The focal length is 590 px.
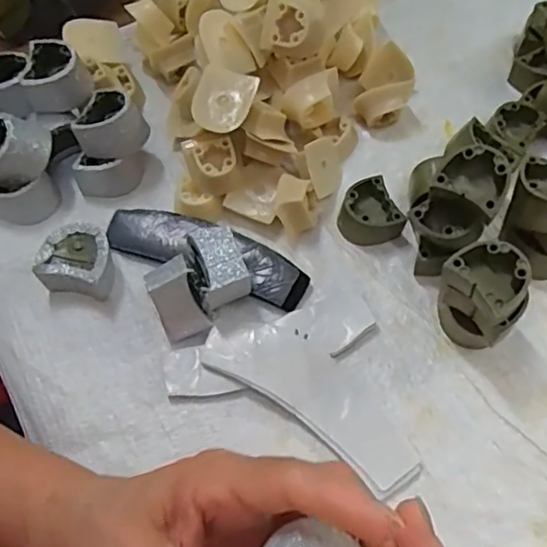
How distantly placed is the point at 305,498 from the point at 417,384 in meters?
0.204

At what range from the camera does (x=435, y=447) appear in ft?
1.219

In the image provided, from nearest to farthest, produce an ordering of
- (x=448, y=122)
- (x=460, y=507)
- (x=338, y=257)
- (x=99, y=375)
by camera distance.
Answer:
(x=460, y=507), (x=99, y=375), (x=338, y=257), (x=448, y=122)

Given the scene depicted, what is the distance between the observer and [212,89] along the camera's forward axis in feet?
1.389

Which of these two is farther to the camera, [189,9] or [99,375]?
[189,9]

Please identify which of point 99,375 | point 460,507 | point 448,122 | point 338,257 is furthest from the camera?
point 448,122

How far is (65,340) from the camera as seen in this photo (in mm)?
412

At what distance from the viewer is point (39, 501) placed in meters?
0.259

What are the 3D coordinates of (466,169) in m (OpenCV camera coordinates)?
(0.127, -0.069, 0.387)

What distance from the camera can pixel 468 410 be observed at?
1.256 ft

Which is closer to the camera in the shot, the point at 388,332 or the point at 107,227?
the point at 388,332

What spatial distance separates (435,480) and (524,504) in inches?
2.10

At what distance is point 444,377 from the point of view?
1.297 ft

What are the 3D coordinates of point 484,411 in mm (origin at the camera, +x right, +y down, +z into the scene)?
(138, 90, 383)

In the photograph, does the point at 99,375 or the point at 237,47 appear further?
the point at 237,47

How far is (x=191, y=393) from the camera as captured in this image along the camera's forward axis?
0.389 meters

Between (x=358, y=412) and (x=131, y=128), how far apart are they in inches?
10.51

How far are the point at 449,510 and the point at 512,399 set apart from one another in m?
0.085

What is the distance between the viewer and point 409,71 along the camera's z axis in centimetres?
50.3

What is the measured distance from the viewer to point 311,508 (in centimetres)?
20.6

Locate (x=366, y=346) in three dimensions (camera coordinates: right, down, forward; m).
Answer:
(0.065, 0.051, 0.406)

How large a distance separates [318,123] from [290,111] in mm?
26

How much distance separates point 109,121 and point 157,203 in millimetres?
71
